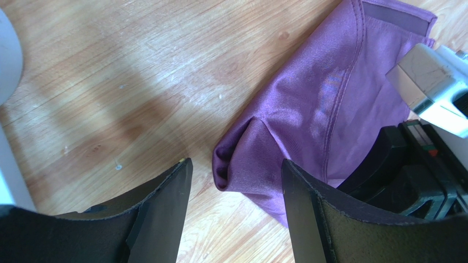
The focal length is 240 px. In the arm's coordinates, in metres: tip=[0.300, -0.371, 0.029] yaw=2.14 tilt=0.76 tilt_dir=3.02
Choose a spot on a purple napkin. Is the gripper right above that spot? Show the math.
Purple napkin: pixel (311, 121)
Spot straight below the gripper: (223, 155)
Gap right in the image ≈ 0.086 m
Gap up in the image ≈ 0.012 m
Image right, in the arm's axes = (cos(yaw), sin(yaw)) = (cos(2.14), sin(2.14)) = (-0.539, 0.842)
Image up, in the arm's axes = (-sin(yaw), cos(yaw)) = (-0.842, -0.539)
Move = gap right × image right + gap up × image up = 0.086 × (-0.539, 0.842) + 0.012 × (-0.842, -0.539) = (-0.056, 0.066) m
Goal = tip + move = (0.300, -0.371) + (-0.056, 0.066) = (0.244, -0.305) m
Distance to move = √((-0.056)² + 0.066²) = 0.087 m
Lined up (within 0.02 m)? 0.087 ≥ 0.02, so no
